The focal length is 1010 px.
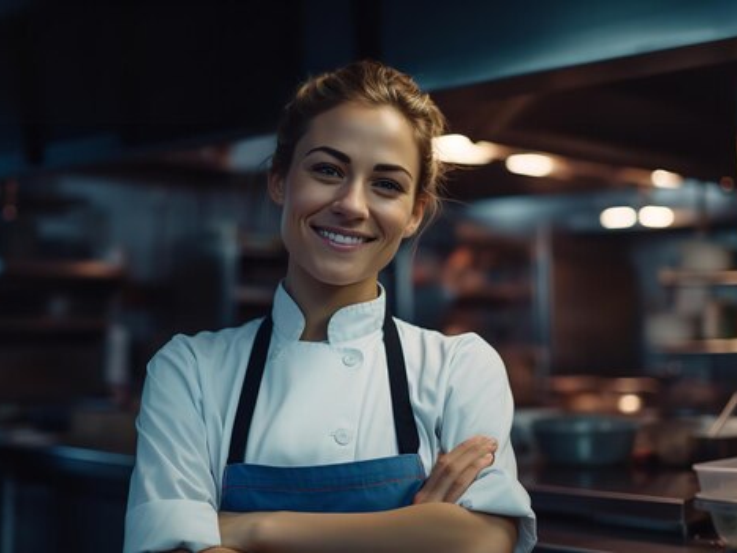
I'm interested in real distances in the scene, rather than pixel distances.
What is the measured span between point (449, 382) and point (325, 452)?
0.23 m

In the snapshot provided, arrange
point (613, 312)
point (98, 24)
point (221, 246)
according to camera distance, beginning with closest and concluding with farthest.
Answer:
point (98, 24) < point (221, 246) < point (613, 312)

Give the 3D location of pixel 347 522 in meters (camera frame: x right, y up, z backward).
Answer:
(-0.03, -0.36, -1.49)

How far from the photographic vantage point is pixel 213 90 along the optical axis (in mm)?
3191

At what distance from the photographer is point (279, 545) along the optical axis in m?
1.49

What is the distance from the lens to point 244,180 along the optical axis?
311 inches

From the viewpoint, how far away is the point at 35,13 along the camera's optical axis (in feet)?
13.1

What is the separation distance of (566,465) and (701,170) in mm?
1477

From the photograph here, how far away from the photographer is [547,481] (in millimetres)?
2491

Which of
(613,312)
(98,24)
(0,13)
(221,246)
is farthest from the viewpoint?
(613,312)

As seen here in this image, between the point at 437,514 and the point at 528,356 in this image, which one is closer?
the point at 437,514

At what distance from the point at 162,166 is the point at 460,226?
7.92 feet

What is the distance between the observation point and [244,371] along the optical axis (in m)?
1.68

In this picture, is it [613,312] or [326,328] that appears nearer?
[326,328]

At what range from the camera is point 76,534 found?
351cm

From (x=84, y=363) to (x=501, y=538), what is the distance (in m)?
5.21

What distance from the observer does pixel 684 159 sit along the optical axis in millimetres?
3605

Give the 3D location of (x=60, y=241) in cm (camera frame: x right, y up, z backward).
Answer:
(-192, 22, -624)

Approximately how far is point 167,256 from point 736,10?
19.3 ft

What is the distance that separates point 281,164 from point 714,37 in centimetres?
99

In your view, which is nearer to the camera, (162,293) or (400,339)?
(400,339)

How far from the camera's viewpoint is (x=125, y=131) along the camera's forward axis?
11.7ft

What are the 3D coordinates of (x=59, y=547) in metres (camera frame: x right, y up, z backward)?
(-1.11, -0.98, -3.61)
